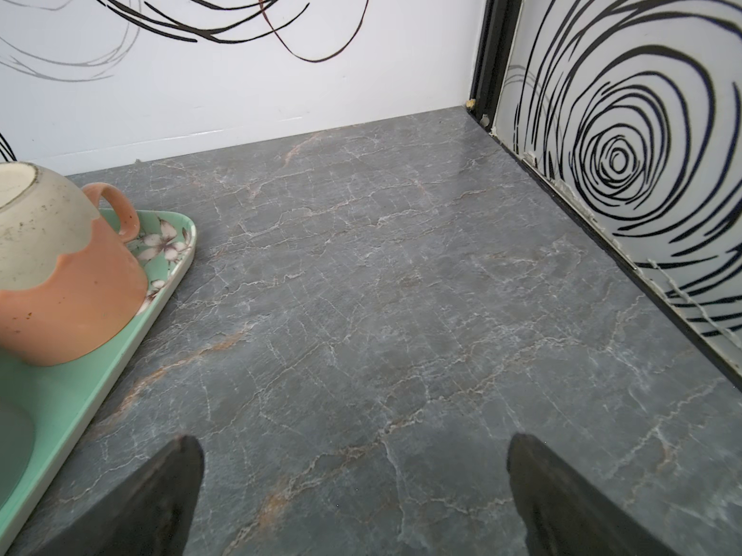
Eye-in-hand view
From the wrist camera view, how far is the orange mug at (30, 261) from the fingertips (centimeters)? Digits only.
20.4

